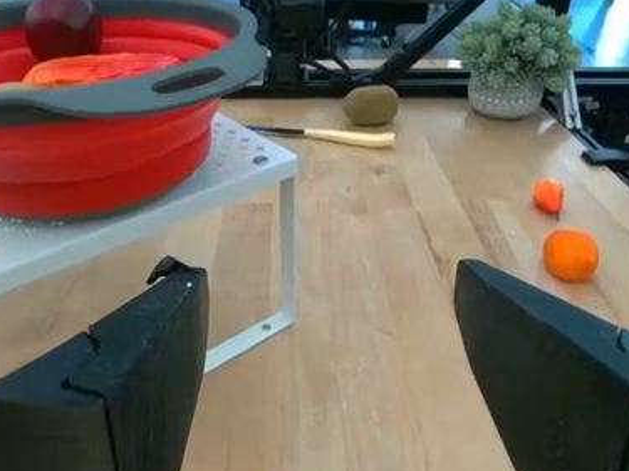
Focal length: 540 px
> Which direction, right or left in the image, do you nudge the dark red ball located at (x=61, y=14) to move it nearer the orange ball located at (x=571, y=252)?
right
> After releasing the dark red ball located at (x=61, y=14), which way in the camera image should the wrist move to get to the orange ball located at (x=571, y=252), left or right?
right
